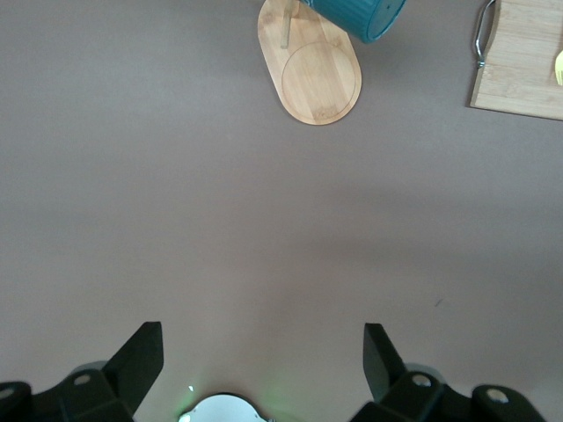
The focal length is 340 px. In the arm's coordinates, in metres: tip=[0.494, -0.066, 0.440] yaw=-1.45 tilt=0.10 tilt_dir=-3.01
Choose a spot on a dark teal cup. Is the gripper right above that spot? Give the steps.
Dark teal cup: pixel (364, 18)
Where the gripper would land: (277, 202)
Error right in the picture ≈ 0.090 m
Error up in the picture ≈ 0.210 m
Picture right, in the arm's axes = (cos(yaw), sin(yaw)) = (cos(-1.45), sin(-1.45)) = (0.121, -0.993)
Picture up, in the arm's axes = (-sin(yaw), cos(yaw)) = (0.993, 0.121)
Move = error right × picture right + error up × picture up = 0.090 × (0.121, -0.993) + 0.210 × (0.993, 0.121) = (0.219, -0.064) m
Target = tip + move = (0.494, -0.066) + (0.219, -0.064) = (0.713, -0.130) m
Distance to move = √(0.219² + (-0.064)²) = 0.228 m
Lined up (within 0.02 m)? 0.228 ≥ 0.02, so no
